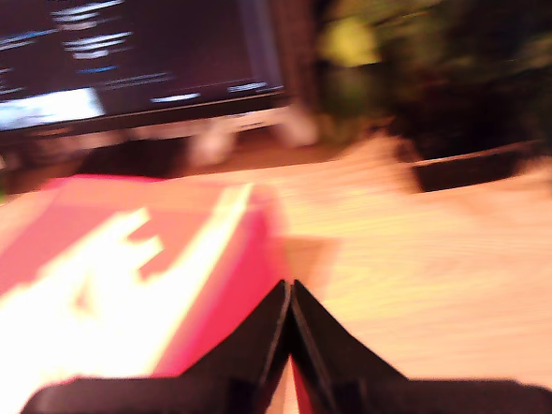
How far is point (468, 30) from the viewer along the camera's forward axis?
1.162ft

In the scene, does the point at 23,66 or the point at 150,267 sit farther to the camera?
the point at 23,66

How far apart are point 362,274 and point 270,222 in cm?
10.8

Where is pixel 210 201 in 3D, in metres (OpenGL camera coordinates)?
(-0.053, 0.004, -0.342)

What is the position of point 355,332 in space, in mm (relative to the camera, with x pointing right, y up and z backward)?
(65, -104, -352)

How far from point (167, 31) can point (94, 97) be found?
122 millimetres

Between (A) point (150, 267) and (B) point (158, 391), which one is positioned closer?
(B) point (158, 391)

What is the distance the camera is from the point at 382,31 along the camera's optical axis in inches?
14.39

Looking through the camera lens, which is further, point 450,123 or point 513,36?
point 450,123

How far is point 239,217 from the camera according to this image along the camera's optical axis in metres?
0.322

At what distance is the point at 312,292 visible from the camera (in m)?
0.392

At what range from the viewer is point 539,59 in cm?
34.1

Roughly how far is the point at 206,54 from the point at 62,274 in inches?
9.49

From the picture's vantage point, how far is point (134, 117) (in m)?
0.478

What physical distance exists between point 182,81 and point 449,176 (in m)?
0.293

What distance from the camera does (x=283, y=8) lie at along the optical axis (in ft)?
1.320

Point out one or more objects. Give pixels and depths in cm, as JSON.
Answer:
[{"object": "shoebox lid", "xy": [119, 258], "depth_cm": 32.0}]

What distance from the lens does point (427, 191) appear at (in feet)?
1.491
